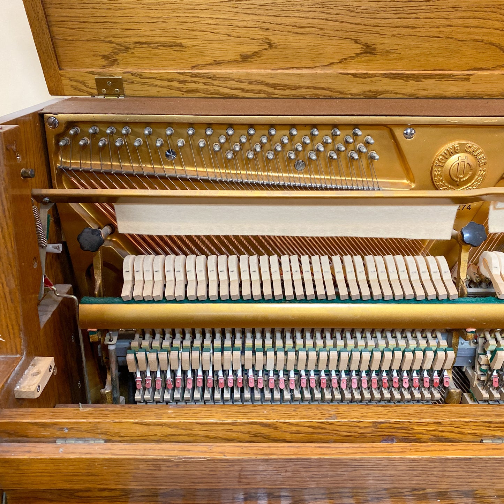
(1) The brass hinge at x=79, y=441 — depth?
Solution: 0.797 meters
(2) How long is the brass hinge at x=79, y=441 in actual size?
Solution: 0.054 meters
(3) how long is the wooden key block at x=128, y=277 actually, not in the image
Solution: 0.059 meters
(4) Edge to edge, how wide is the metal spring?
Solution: 0.010 meters
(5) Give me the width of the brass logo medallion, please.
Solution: 0.077 meters
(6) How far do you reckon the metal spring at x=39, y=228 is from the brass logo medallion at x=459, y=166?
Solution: 0.556 meters
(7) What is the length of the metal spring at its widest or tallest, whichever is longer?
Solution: 0.056 meters
